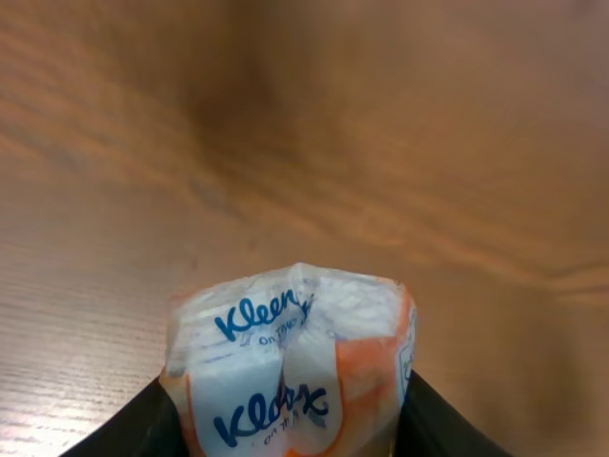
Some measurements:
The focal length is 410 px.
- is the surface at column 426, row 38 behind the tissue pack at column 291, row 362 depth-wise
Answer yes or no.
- Yes.
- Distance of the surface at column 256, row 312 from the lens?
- About 75 mm.
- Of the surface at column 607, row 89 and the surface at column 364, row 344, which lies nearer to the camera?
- The surface at column 364, row 344.
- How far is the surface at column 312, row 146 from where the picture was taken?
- About 276 mm.
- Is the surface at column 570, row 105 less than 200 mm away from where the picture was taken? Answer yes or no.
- No.
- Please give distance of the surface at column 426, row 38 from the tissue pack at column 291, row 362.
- About 301 mm.
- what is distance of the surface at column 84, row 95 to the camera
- About 220 mm.
